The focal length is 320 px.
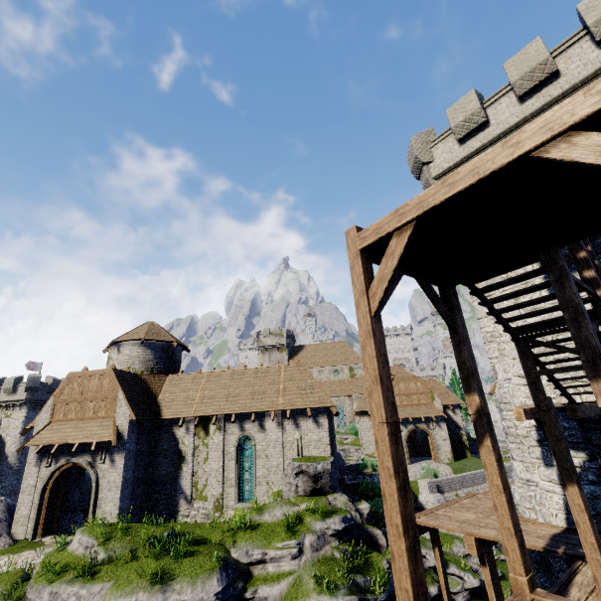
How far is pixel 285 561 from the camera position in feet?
43.0

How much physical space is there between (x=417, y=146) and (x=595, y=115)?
14.8m

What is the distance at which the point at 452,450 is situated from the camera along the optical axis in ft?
123

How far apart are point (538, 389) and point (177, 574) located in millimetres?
13357

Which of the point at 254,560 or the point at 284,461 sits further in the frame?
the point at 284,461

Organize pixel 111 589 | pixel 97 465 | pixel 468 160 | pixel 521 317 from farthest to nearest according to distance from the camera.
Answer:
pixel 97 465 → pixel 468 160 → pixel 111 589 → pixel 521 317

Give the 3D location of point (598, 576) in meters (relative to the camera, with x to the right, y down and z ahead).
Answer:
(5.77, 5.35, 6.29)

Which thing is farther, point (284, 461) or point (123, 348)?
point (123, 348)

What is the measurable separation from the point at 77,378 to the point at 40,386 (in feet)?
92.7

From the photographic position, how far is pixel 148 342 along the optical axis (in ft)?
81.5

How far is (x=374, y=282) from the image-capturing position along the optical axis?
5.14m

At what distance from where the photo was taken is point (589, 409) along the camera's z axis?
30.1 feet

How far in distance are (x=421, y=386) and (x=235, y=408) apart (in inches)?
976

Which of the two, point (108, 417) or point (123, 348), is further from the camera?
point (123, 348)

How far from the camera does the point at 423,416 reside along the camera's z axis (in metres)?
36.3

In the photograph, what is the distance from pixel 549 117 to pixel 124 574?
17016 mm

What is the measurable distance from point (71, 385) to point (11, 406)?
96.0 feet

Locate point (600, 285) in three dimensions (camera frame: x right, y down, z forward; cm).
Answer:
(651, -33, 698)

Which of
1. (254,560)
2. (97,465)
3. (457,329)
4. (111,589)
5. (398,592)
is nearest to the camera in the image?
(398,592)

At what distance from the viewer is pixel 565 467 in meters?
6.92

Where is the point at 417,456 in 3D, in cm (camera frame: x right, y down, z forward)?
(1471, 1960, 4036)

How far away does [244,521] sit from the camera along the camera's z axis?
1469 cm

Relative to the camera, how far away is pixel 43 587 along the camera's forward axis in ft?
36.9
